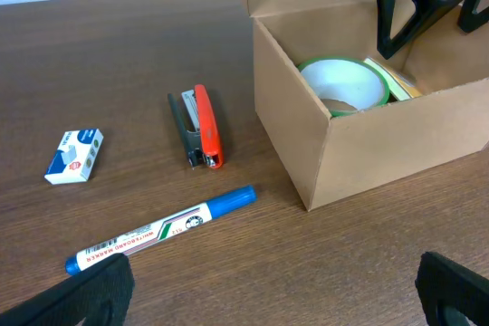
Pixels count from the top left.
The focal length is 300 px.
- How far forward of the tool tip is the box at 396,119, along the tool axis, in cm?
= 10.7
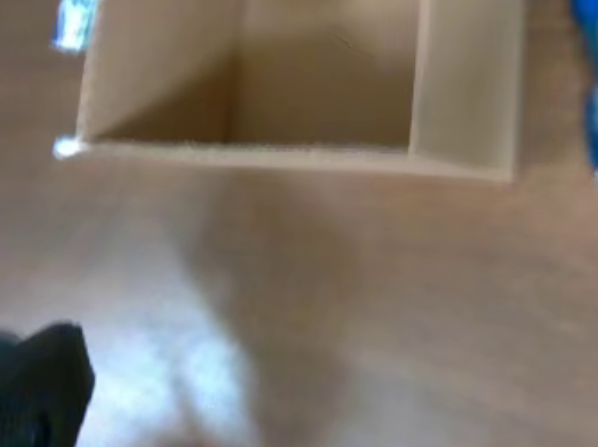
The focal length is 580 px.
- How far forward of the tool tip is the blue pen, along the tool axis, in cm?
= 17.8
